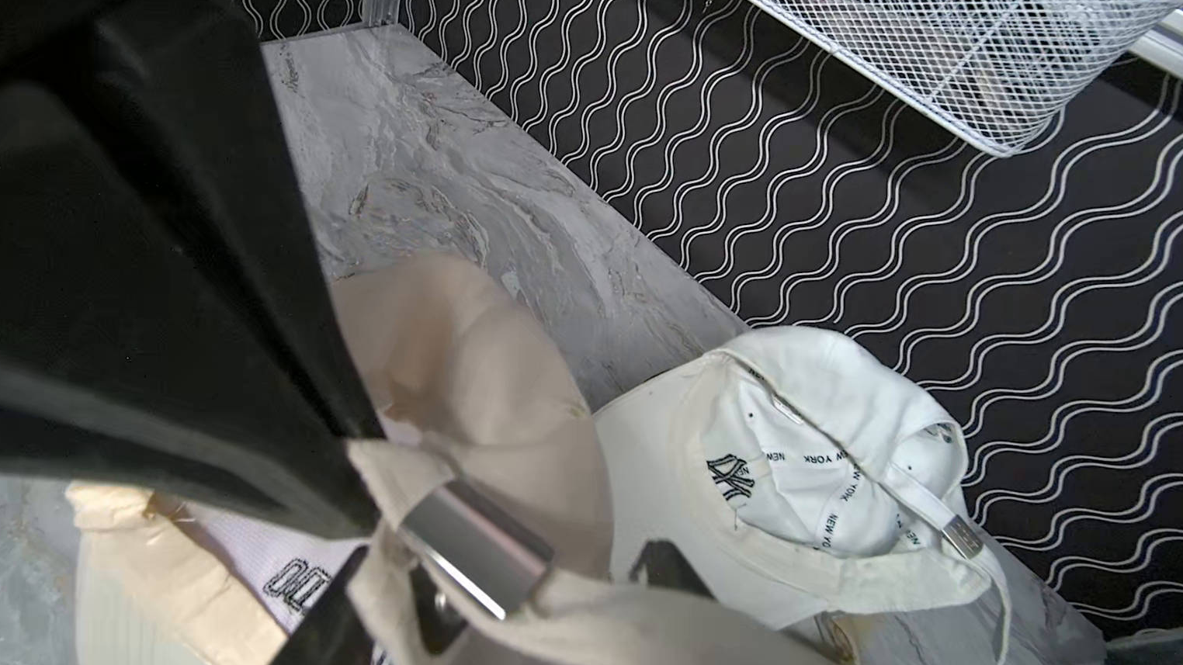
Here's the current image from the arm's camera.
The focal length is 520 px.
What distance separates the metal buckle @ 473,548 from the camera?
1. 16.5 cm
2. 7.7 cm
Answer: 2
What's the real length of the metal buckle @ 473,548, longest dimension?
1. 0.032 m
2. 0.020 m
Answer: 2
